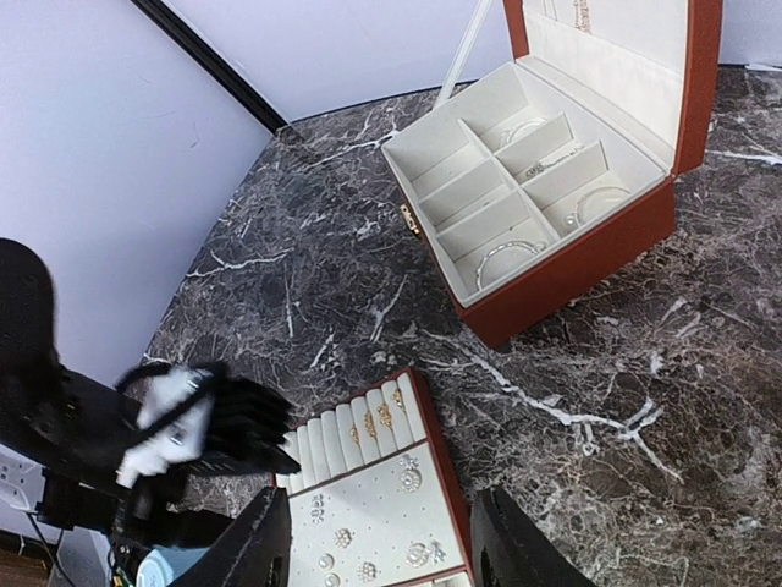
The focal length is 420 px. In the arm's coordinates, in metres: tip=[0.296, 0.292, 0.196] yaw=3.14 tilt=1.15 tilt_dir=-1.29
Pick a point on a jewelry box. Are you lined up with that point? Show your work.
Jewelry box: pixel (563, 133)
Where the gripper would land if lowered straight down: (540, 525)
Error right in the image ≈ 0.100 m
Error up in the image ≈ 0.306 m
Image right, in the arm's axes = (cos(yaw), sin(yaw)) = (cos(3.14), sin(3.14)) = (-1.000, 0.002)
Image up, in the arm's axes = (-sin(yaw), cos(yaw)) = (-0.002, -1.000)
Move = error right * image right + error up * image up = 0.100 * (-1.000, 0.002) + 0.306 * (-0.002, -1.000) = (-0.101, -0.306) m
Target = tip + move = (0.296, 0.292) + (-0.101, -0.306) = (0.195, -0.014) m
Length of the move = sqrt((-0.101)^2 + (-0.306)^2) = 0.322 m
Lined up (within 0.02 m)? 0.322 >= 0.02, so no
